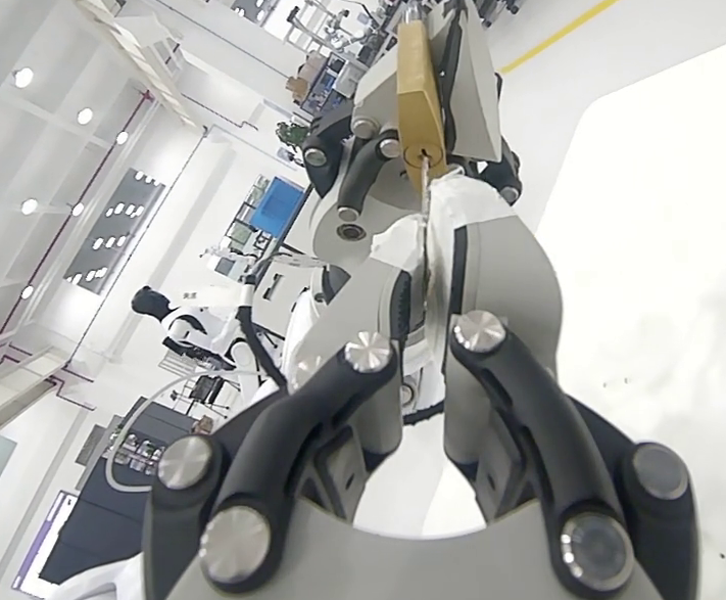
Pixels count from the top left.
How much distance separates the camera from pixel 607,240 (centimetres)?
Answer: 48.2 centimeters
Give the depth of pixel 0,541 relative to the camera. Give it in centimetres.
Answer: 549.2 centimeters
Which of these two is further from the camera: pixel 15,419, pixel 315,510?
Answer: pixel 15,419
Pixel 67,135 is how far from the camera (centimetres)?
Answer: 549.2 centimeters
